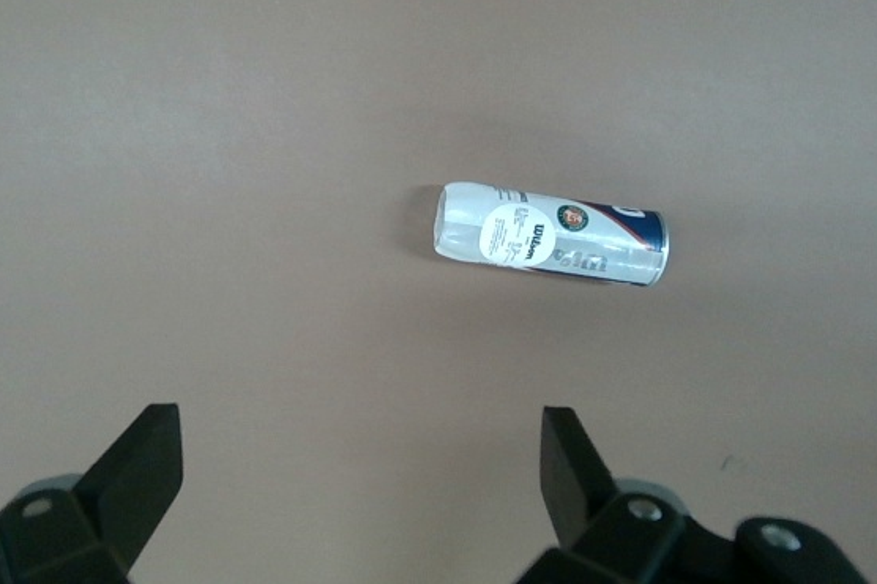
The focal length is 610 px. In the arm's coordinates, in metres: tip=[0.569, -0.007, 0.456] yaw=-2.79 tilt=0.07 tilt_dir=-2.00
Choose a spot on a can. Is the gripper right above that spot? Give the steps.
Can: pixel (491, 224)
Where the gripper would land: (368, 255)
Gap right in the image ≈ 0.110 m
Gap up in the image ≈ 0.034 m
Image right, in the arm's axes = (cos(yaw), sin(yaw)) = (cos(-2.79), sin(-2.79)) = (-0.939, -0.344)
Image up, in the arm's axes = (-sin(yaw), cos(yaw)) = (0.344, -0.939)
Move = gap right * image right + gap up * image up = 0.110 * (-0.939, -0.344) + 0.034 * (0.344, -0.939) = (-0.092, -0.070) m
Goal = tip + move = (0.569, -0.007) + (-0.092, -0.070) = (0.477, -0.077) m
Distance to move = sqrt((-0.092)^2 + (-0.070)^2) = 0.116 m
Lined up (within 0.02 m)? 0.116 >= 0.02, so no
